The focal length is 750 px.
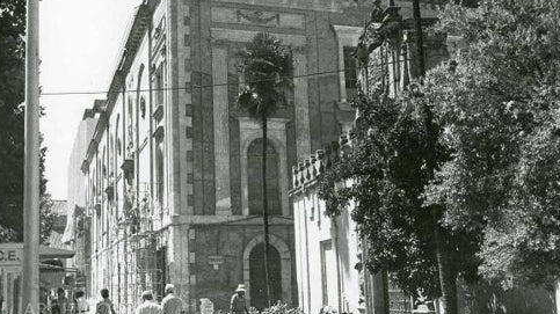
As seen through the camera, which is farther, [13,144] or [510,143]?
[13,144]

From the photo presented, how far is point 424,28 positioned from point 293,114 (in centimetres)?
1504

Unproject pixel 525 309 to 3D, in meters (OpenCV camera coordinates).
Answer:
(4.08, 2.54, 12.59)

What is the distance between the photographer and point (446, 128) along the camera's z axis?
9.38 metres

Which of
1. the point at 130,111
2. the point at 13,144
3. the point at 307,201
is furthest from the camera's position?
the point at 130,111

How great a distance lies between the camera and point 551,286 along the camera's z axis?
954 centimetres

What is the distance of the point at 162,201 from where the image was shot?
32167 millimetres

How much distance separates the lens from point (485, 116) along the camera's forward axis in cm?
891

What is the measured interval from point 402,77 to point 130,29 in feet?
79.1

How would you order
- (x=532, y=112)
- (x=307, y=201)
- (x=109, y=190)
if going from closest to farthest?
(x=532, y=112)
(x=307, y=201)
(x=109, y=190)

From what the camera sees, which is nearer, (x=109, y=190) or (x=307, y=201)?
(x=307, y=201)

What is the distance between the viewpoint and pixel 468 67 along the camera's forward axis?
909 cm

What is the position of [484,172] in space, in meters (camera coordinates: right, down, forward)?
(2.44, 0.18, 9.07)

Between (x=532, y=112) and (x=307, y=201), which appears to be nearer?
(x=532, y=112)

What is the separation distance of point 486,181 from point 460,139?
589 mm

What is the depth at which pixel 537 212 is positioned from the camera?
803cm

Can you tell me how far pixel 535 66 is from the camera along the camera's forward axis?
8.59 metres

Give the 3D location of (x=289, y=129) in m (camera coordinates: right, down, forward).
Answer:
(0.39, -1.18, 31.94)

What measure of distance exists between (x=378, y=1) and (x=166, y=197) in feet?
49.5

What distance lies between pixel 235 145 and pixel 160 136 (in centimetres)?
391

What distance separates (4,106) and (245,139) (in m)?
15.3

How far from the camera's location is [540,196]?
809 centimetres

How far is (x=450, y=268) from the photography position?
1189 cm
